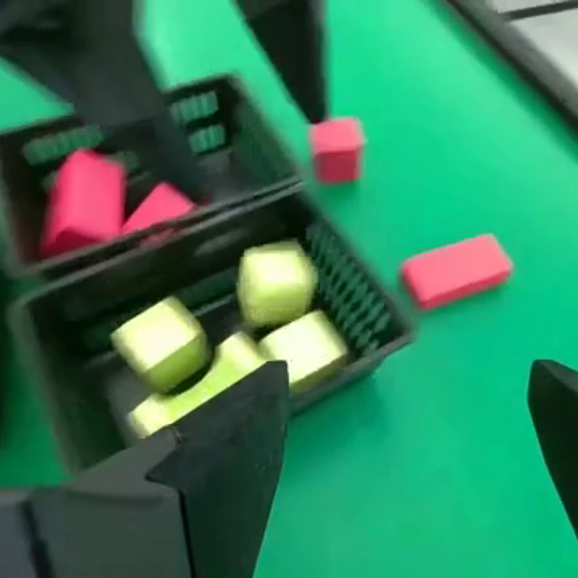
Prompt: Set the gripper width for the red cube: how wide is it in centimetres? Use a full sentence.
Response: The physical width of the red cube comes out to 3.4 cm.

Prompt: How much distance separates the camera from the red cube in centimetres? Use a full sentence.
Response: From where the picture was taken, the red cube is about 33.9 cm away.

